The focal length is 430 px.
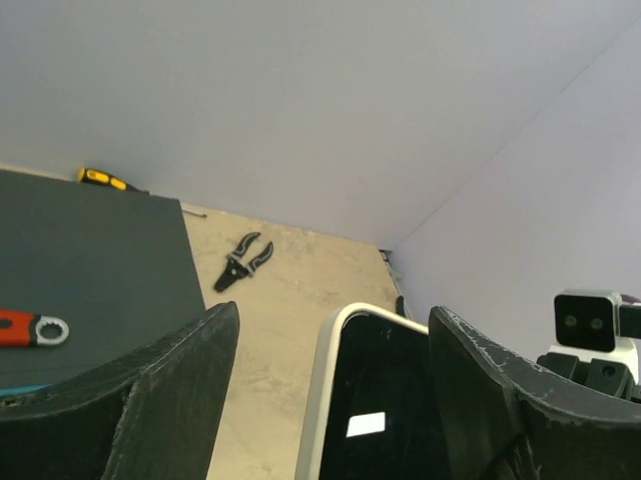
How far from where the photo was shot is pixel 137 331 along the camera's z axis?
1.711 ft

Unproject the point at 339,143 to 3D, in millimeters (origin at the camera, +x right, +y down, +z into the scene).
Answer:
(34, -172, 767)

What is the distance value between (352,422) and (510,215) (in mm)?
821

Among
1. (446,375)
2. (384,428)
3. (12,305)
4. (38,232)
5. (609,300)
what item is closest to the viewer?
(446,375)

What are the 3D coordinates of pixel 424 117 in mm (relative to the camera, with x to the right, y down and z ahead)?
(190, -224, 774)

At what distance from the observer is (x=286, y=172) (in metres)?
0.788

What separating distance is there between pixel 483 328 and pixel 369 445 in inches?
31.42

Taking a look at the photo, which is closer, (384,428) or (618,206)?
(384,428)

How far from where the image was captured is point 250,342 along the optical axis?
2.156 ft

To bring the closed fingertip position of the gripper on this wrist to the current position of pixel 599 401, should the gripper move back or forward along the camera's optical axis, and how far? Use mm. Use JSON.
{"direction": "back", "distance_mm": 80}

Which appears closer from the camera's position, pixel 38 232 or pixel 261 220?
pixel 38 232

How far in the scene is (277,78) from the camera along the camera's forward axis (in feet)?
2.092

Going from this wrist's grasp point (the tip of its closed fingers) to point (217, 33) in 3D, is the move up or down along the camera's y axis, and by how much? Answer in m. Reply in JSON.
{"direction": "up", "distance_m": 0.291}

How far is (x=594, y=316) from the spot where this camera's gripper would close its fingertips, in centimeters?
24.3

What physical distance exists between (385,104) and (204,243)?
38.4 cm

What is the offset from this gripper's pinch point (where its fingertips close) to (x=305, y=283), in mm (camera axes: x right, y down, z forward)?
(-30, 56, 668)

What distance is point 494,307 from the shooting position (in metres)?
0.850

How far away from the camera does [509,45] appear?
27.57 inches

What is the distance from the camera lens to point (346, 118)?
72.8 centimetres

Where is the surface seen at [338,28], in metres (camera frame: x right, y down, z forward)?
(0.025, -0.296, 0.602)

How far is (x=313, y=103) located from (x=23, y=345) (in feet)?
1.614

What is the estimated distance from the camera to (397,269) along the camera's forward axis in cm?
108.2

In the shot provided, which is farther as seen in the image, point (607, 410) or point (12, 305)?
point (12, 305)

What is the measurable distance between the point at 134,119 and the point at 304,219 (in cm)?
38.1

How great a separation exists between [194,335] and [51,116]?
60.6 centimetres

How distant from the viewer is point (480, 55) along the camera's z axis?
70.1 centimetres

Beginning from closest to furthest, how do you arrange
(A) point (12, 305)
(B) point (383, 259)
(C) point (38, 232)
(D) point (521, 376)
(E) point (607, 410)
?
(E) point (607, 410) → (D) point (521, 376) → (A) point (12, 305) → (C) point (38, 232) → (B) point (383, 259)
